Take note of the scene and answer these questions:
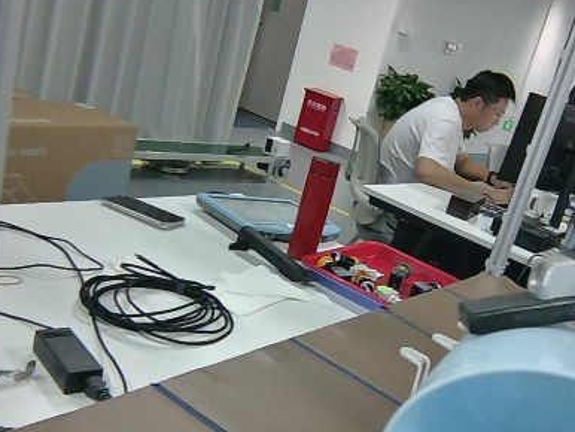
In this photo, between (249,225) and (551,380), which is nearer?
(551,380)

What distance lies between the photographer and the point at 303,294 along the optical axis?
4.032 feet

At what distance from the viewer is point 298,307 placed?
3.838ft

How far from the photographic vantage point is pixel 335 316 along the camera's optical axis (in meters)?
1.174

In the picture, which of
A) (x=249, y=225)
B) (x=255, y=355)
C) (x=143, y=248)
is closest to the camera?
(x=255, y=355)

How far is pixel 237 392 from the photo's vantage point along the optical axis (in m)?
0.753

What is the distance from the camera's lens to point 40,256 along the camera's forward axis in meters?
1.112

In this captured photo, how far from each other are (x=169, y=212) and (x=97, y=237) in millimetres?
242

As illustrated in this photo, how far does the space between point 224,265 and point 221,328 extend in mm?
248

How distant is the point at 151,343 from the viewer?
94.7cm

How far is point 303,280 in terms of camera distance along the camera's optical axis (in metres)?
1.287

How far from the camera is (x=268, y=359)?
2.748ft

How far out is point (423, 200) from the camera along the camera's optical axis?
2.229 metres

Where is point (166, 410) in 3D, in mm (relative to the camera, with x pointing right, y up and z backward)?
(-119, -193, -694)

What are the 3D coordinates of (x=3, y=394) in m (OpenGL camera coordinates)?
(-0.301, -0.190, -0.766)

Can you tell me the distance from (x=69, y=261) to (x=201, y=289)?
0.678 feet

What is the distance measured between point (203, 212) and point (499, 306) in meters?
1.298

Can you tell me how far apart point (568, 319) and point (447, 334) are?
0.820 metres

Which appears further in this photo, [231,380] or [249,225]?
[249,225]

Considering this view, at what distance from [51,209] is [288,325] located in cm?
50.6

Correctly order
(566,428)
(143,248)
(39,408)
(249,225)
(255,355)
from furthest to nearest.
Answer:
(249,225) → (143,248) → (255,355) → (39,408) → (566,428)

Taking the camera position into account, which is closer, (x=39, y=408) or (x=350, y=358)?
(x=39, y=408)

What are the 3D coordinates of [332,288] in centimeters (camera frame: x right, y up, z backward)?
(8.5, -13.6, -128.9)
